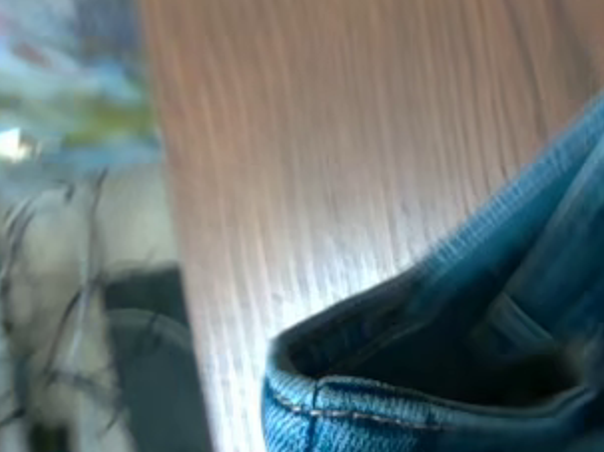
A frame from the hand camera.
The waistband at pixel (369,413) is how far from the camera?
79mm.
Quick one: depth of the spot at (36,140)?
1042mm.
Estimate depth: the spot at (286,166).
305mm.
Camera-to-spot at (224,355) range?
324mm.
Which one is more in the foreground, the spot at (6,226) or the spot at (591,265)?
The spot at (591,265).
